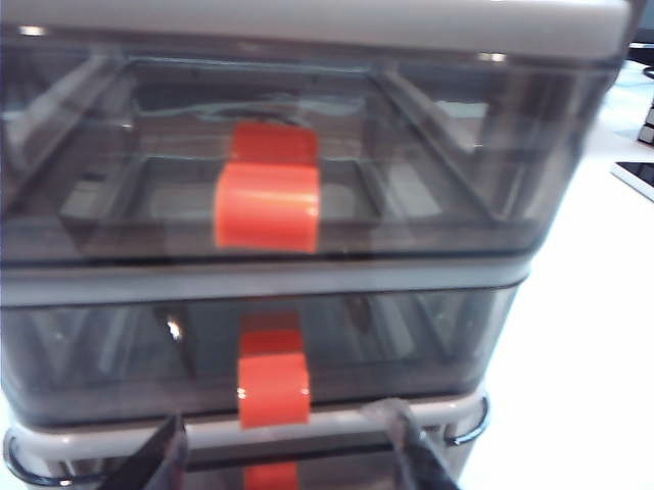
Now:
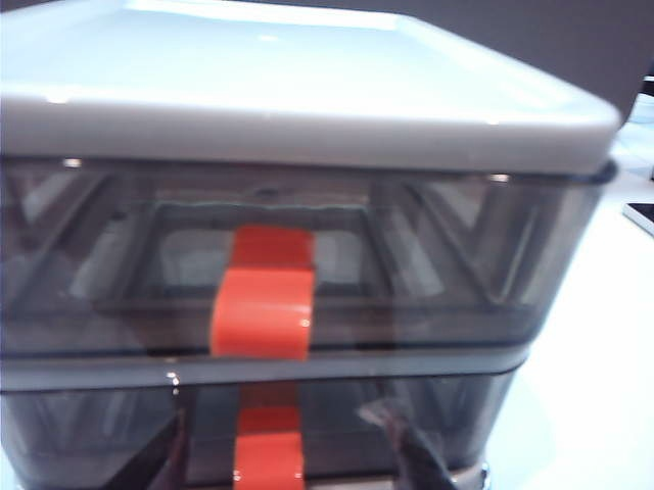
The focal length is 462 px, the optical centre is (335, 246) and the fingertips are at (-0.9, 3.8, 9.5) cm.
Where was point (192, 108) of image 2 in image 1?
out of view
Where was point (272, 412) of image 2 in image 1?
[273, 332]
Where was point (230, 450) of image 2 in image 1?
[232, 374]
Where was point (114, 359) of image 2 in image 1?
[114, 271]
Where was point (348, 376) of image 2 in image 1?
[350, 290]
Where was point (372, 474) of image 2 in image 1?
[371, 399]
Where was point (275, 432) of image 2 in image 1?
[278, 354]
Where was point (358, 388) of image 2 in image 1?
[358, 311]
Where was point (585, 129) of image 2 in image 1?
[592, 9]
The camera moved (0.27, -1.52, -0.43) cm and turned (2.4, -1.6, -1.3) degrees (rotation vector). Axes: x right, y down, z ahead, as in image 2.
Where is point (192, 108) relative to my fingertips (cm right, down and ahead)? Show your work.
Match in image 1: out of view, so can't triangulate
Estimated depth ≈ 7.6 cm
Right of the camera = (x - centre x) · depth / focal length = (192 - 335) · 7.6 / 462 = -2.4 cm
Down from the camera = (y - centre y) · depth / focal length = (108 - 246) · 7.6 / 462 = -2.3 cm
From the fingertips = (right, down, depth) - fingertips = (-2.4, -2.3, 7.6) - (-0.9, 3.8, 9.5) = (-1.5, -6.1, -1.9) cm
Between the fingers? no
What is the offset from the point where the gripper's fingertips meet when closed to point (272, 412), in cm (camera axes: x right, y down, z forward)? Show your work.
Match in image 1: (273, 332)
Lens distortion: small
Corrected for the turn = (273, 332) rotated by (-2.4, 1.6, 1.3) degrees = (283, 351)
Parallax in y = 351 - 412 = -61 px
Pixels from centre = 351 - 246 = 105 px
Depth = (focal length · move down - pixels from centre · move ahead) / parallax = (462 · (-1.52) - 105 · (-0.43)) / (-61) = (-702.24 - (-45.15)) / (-61) = -657.09 / (-61) = 10.8 cm
Right of the camera = (x - centre x) · depth / focal length = (272 - 335) · 10.8 / 462 = -1.5 cm
Down from the camera = (y - centre y) · depth / focal length = (412 - 246) · 10.8 / 462 = 3.9 cm
From the fingertips = (right, down, depth) - fingertips = (-1.5, 3.9, 10.8) - (-0.9, 3.8, 9.5) = (-0.6, 0.1, 1.3) cm
Between the fingers? maybe
